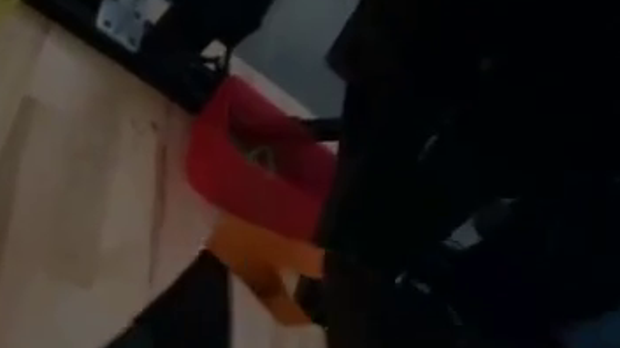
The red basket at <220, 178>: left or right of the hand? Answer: left
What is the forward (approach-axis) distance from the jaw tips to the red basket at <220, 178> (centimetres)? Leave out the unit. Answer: 41.5
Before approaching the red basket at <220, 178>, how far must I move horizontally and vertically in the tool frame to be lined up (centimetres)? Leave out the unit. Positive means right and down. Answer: (-2.2, 12.5)
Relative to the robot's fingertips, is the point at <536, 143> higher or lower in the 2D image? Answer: higher
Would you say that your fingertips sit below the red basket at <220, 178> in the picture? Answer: yes
